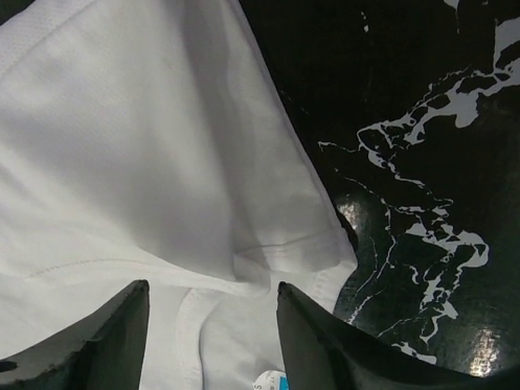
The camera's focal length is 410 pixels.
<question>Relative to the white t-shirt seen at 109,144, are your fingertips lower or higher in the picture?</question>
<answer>lower</answer>
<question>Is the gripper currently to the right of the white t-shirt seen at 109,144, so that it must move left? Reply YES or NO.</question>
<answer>YES</answer>
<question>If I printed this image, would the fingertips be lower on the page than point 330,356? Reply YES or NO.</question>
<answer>NO</answer>
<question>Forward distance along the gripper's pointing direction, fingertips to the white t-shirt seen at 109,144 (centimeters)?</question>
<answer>4.7</answer>
